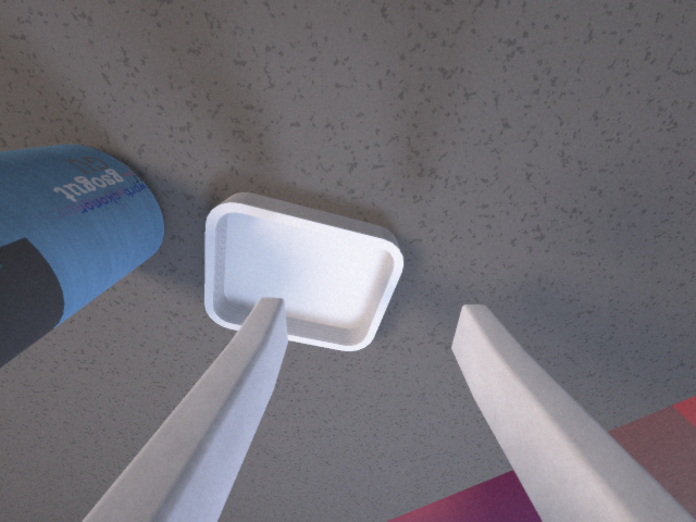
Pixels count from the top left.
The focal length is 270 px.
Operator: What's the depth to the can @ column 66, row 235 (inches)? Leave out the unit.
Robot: 4.3
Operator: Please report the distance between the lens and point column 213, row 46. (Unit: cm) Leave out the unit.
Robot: 12.8
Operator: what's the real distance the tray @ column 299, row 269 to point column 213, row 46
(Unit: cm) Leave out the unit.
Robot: 12.5
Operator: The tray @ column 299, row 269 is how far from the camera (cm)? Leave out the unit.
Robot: 18.4
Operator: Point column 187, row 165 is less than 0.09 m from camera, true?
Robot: No
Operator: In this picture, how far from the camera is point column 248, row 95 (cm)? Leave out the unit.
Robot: 13.8
